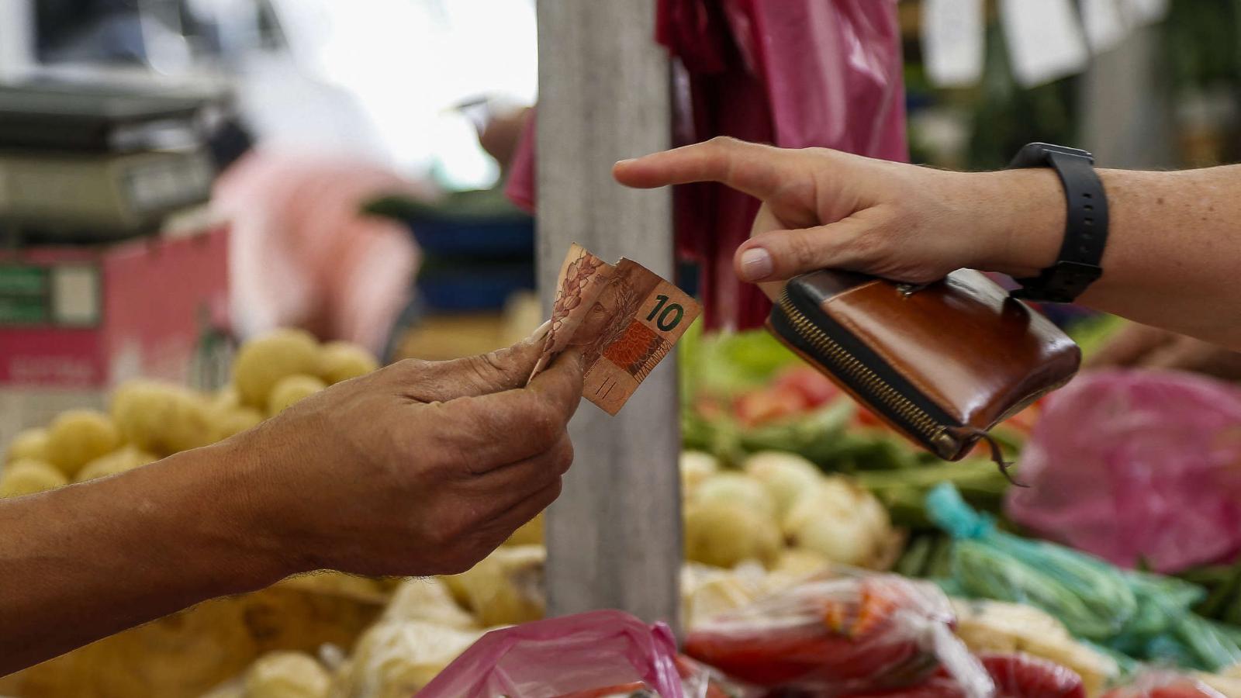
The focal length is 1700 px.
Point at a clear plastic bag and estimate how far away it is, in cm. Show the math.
Location: (839, 637)
Opposite edges: (686, 640), (955, 637)
Span in the image = sqrt((955 - 686)^2 + (640 - 637)^2) = 269 px
Real span: about 16.0 cm
Depth = focal length * real span / span in the image = 1700 * 16.0 / 269 = 101.1 cm
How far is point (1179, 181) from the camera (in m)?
0.956
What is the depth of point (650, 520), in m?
1.018
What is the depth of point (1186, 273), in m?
0.949
